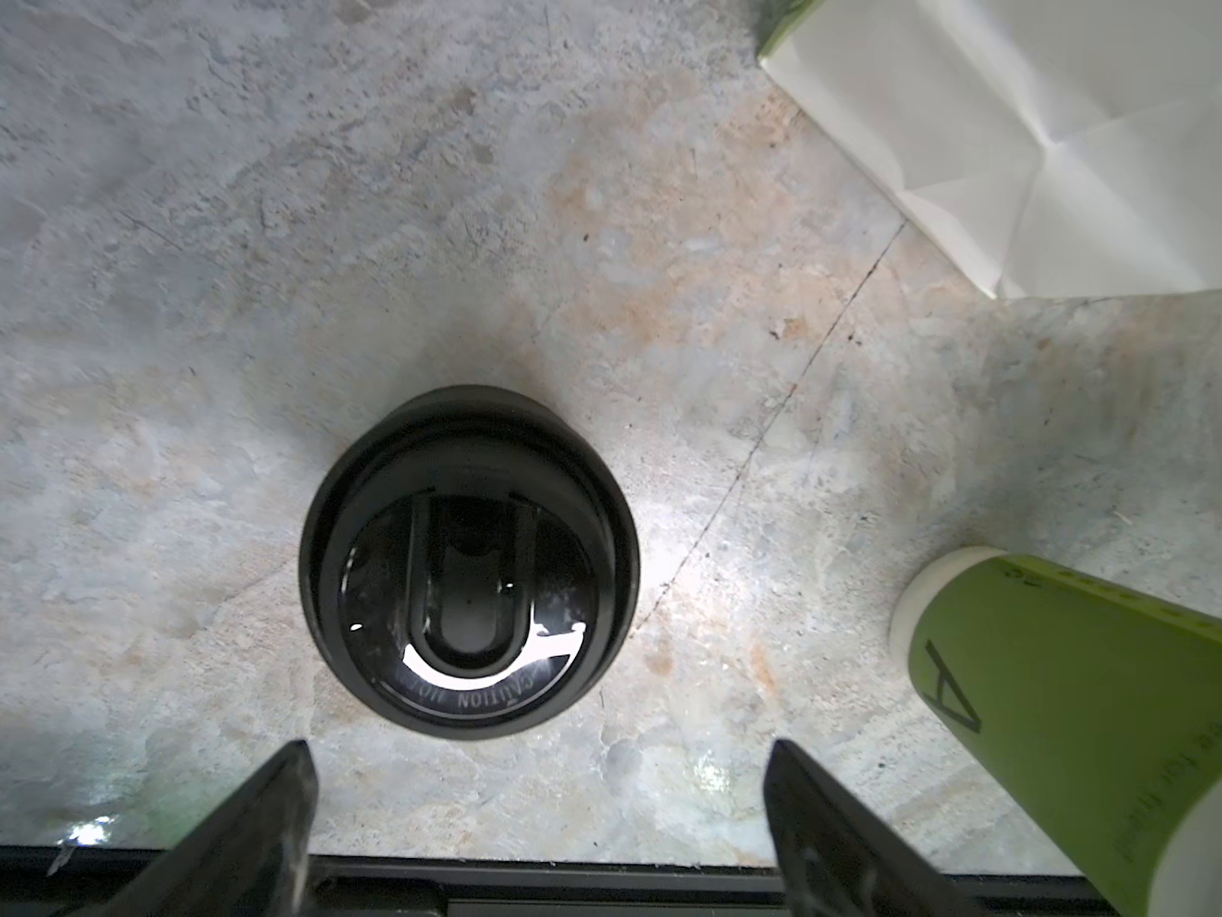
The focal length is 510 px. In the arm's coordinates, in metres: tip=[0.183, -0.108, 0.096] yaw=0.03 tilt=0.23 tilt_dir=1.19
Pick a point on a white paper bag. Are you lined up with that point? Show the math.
White paper bag: at (1071, 135)
Where the gripper would land: (527, 646)
Error right in the image ~ 0.114 m
Error up in the image ~ 0.108 m
Image right, in the arm's axes = (cos(yaw), sin(yaw)) = (cos(0.03), sin(0.03)) = (1.000, 0.030)
Image up, in the arm's axes = (-sin(yaw), cos(yaw)) = (-0.030, 1.000)
Move = error right * image right + error up * image up = 0.114 * (1.000, 0.030) + 0.108 * (-0.030, 1.000) = (0.111, 0.111) m
Target = tip + move = (0.183, -0.108) + (0.111, 0.111) = (0.294, 0.003) m
Distance to move = sqrt(0.111**2 + 0.111**2) = 0.157 m
Lined up (within 0.02 m)? 0.157 >= 0.02, so no
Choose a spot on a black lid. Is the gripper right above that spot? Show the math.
Black lid: at (470, 562)
Where the gripper would land: (527, 646)
Error right in the image ~ -0.013 m
Error up in the image ~ 0.021 m
Image right, in the arm's axes = (cos(yaw), sin(yaw)) = (cos(0.03), sin(0.03)) = (1.000, 0.030)
Image up, in the arm's axes = (-sin(yaw), cos(yaw)) = (-0.030, 1.000)
Move = error right * image right + error up * image up = -0.013 * (1.000, 0.030) + 0.021 * (-0.030, 1.000) = (-0.014, 0.021) m
Target = tip + move = (0.183, -0.108) + (-0.014, 0.021) = (0.169, -0.087) m
Distance to move = sqrt((-0.014)**2 + 0.021**2) = 0.025 m
Lined up (within 0.02 m)? 0.025 >= 0.02, so no
